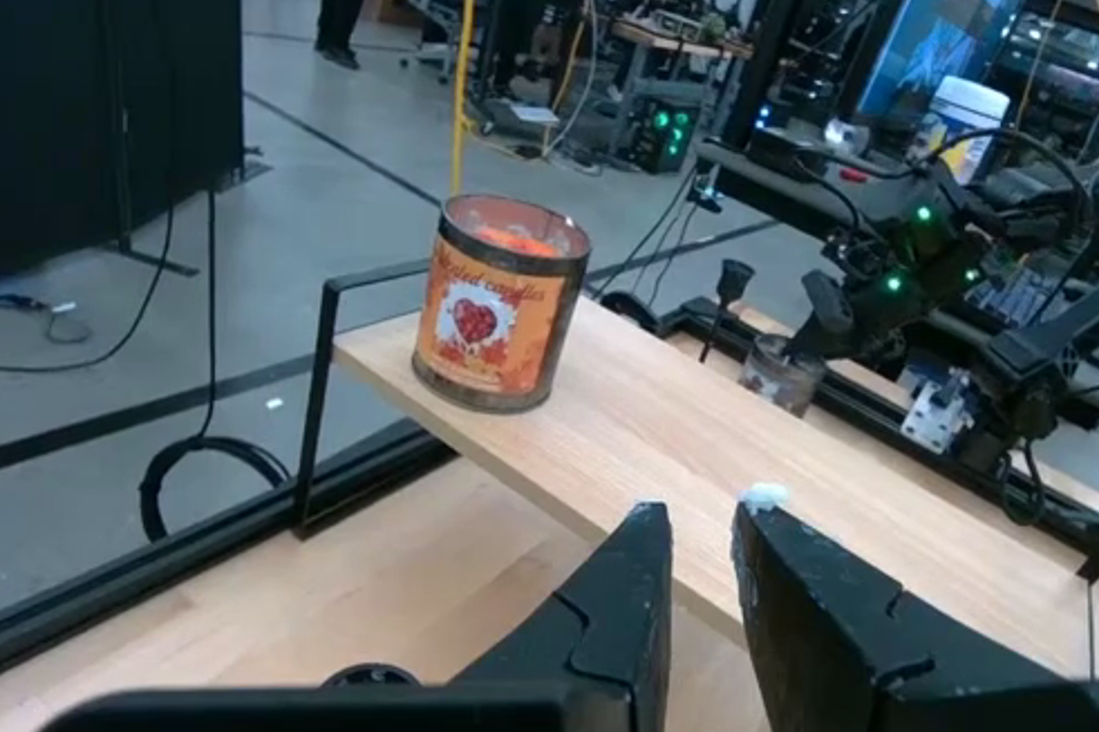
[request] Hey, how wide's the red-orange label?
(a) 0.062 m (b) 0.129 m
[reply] a
